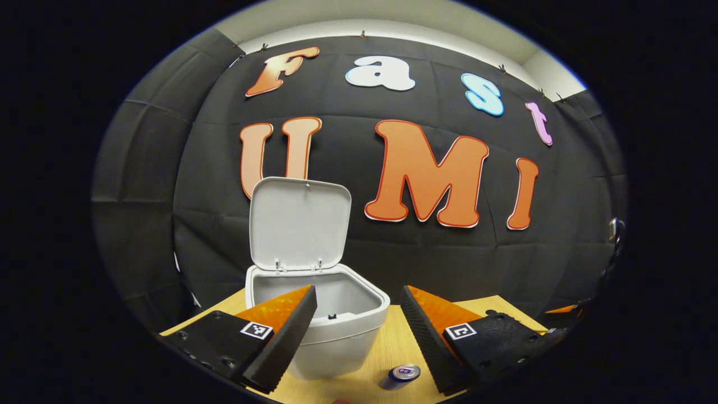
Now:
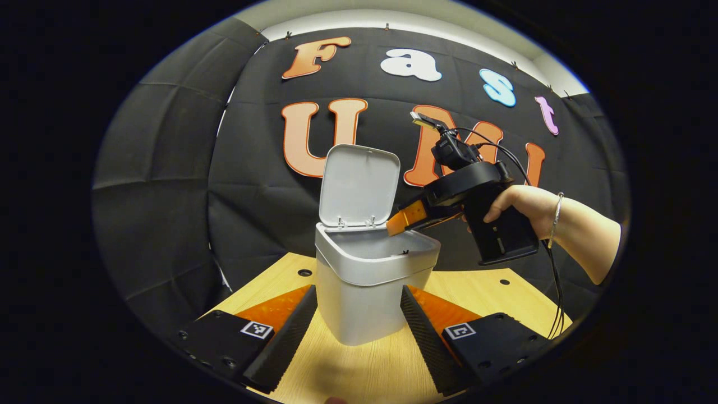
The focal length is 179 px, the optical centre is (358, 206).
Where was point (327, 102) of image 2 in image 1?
[282, 123]
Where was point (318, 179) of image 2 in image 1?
hidden
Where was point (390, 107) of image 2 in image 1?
[351, 125]
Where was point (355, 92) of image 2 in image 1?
[313, 109]
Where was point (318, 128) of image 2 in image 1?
[272, 152]
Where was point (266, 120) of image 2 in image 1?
[227, 142]
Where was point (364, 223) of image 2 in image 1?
[308, 266]
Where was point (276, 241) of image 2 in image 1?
[239, 269]
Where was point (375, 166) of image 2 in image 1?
[316, 201]
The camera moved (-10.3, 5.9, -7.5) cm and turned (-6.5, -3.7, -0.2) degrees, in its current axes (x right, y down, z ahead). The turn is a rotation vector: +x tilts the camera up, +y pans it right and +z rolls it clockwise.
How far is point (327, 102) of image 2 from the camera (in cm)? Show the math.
In image 1: (282, 123)
Lens distortion: too large to triangulate
Depth ≈ 54.8 cm
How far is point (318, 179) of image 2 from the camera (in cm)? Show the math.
In image 1: hidden, so can't triangulate
Depth ≈ 62.9 cm
